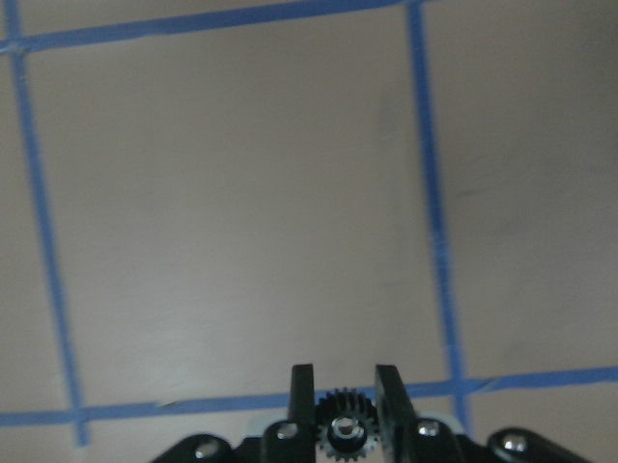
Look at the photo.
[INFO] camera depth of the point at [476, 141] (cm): 27
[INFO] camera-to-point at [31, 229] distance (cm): 29
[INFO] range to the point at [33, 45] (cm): 28
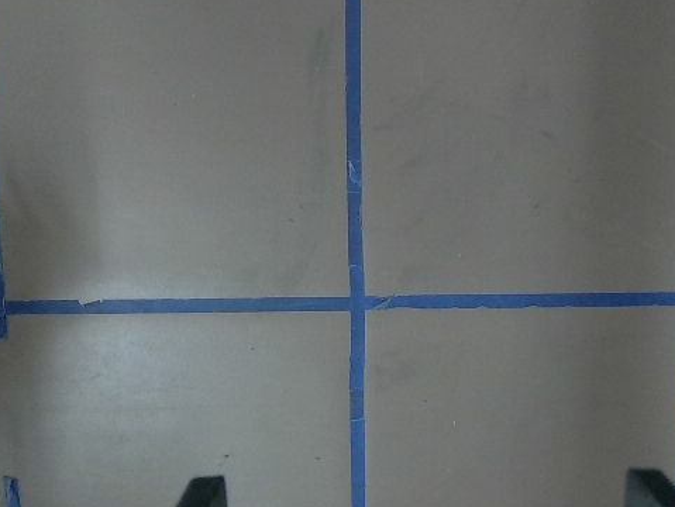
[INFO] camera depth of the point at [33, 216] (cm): 45
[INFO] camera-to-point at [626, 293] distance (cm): 45
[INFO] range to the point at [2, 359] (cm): 47
